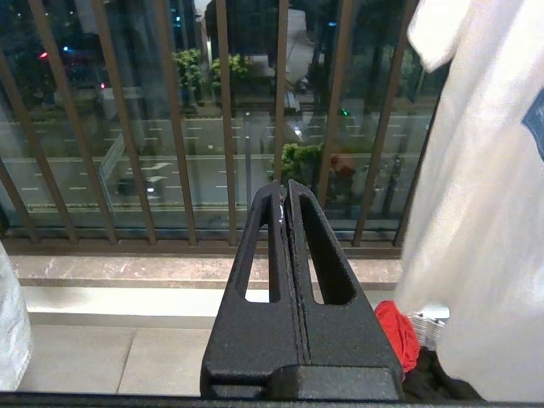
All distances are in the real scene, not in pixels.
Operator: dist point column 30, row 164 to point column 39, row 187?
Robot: 8.7 cm.
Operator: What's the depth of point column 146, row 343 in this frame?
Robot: 129.9 cm.
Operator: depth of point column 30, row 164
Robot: 106.3 cm.
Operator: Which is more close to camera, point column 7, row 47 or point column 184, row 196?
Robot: Point column 7, row 47.
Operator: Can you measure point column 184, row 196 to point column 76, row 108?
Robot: 37.8 cm.
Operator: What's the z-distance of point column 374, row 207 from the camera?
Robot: 115.8 cm.
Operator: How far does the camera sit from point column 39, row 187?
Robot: 111.6 cm.
